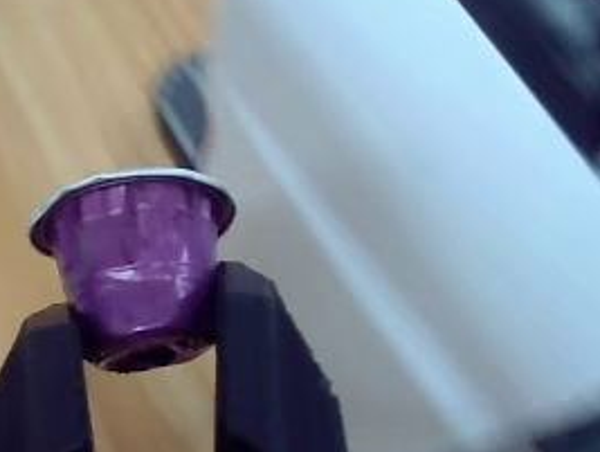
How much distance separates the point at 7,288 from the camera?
35.4 cm

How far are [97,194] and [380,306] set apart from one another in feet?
0.528

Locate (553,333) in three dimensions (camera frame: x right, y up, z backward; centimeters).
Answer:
(7.0, -3.1, -20.4)

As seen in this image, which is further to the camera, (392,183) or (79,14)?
(79,14)

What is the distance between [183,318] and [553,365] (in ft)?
0.448

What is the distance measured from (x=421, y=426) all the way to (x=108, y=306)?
0.182 meters

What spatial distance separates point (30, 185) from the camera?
1.272 feet

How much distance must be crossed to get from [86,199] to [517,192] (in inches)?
5.34

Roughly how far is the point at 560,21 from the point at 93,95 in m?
0.294

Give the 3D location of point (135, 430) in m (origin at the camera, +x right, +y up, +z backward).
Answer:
(-0.085, -0.109, -0.339)

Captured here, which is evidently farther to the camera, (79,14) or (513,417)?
(79,14)

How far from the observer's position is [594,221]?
198 mm

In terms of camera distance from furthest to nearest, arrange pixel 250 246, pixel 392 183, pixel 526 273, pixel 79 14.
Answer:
pixel 79 14, pixel 250 246, pixel 392 183, pixel 526 273

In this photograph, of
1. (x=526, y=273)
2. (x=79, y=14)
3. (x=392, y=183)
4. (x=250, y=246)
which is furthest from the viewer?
(x=79, y=14)

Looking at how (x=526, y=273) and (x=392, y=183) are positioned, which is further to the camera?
(x=392, y=183)

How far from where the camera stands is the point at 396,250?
9.39 inches

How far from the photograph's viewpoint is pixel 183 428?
13.68 inches

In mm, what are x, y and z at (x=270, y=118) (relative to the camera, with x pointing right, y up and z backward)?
(-12, 42, -276)

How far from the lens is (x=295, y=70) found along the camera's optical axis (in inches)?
9.96

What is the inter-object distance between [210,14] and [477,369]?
1.128ft

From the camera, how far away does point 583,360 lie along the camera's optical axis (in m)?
0.200

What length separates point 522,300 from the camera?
8.20 inches

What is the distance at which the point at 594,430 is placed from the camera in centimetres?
22.2
